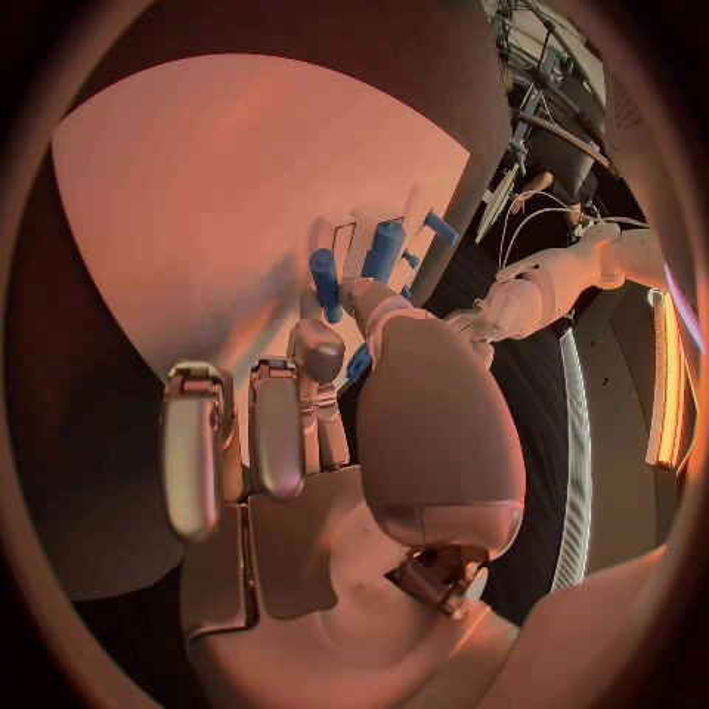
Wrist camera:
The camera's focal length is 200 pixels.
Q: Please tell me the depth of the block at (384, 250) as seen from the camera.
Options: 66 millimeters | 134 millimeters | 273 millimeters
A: 134 millimeters
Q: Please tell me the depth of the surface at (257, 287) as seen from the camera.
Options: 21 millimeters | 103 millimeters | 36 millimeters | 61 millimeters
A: 103 millimeters
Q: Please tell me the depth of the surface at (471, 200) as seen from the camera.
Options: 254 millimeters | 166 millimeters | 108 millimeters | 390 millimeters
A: 390 millimeters
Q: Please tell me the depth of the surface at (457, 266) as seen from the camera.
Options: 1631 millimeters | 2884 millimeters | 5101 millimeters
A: 1631 millimeters
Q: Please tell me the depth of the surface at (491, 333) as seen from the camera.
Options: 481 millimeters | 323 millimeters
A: 323 millimeters
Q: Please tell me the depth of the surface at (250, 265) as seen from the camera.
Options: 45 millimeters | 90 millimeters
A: 90 millimeters
